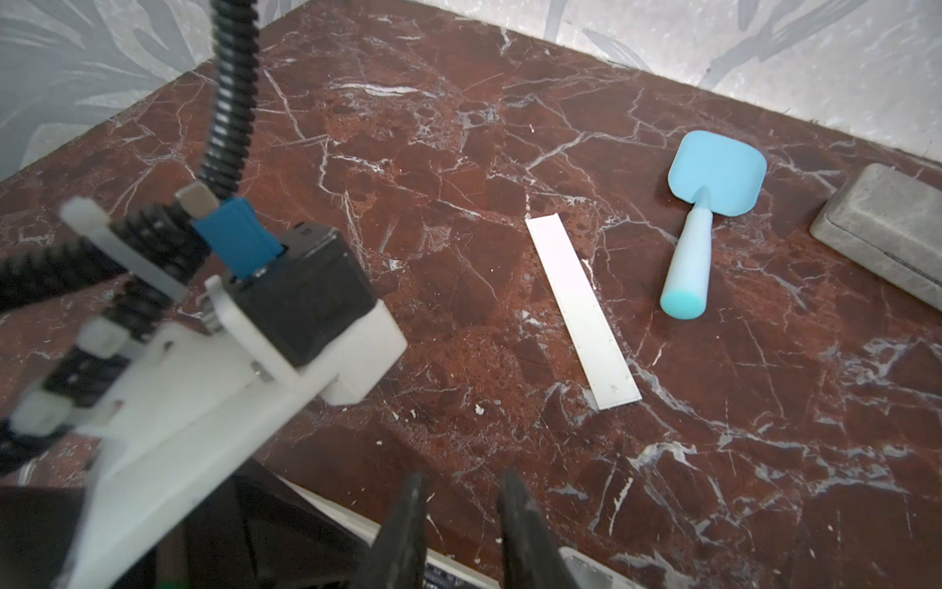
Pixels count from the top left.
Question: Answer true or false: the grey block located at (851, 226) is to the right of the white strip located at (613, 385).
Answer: true

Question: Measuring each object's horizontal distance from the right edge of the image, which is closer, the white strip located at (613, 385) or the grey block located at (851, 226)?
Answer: the grey block

